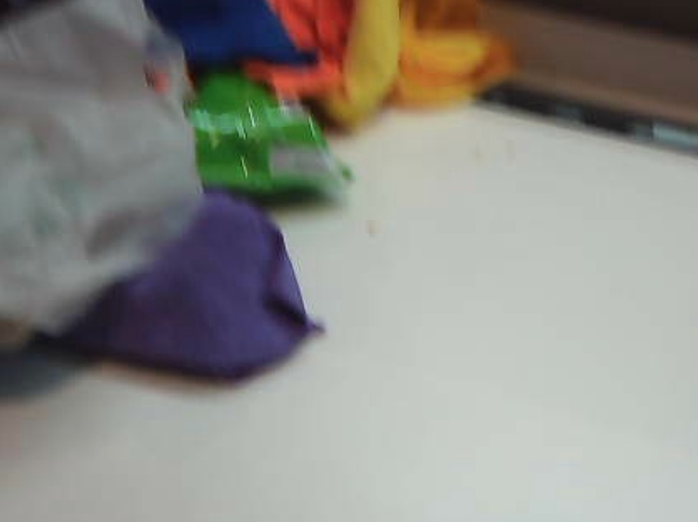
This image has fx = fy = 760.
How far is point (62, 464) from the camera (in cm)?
38.1
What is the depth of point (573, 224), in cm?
57.6
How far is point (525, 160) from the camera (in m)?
0.638
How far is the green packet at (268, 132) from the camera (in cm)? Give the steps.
Actual size ≈ 7.3 cm
Opposite edges: (268, 92), (268, 192)
Apparent size = 192 − 92 = 100 px
Distance from the camera = focal length × actual size ÷ apparent size = 760 × 7.3 ÷ 100 = 55.5 cm
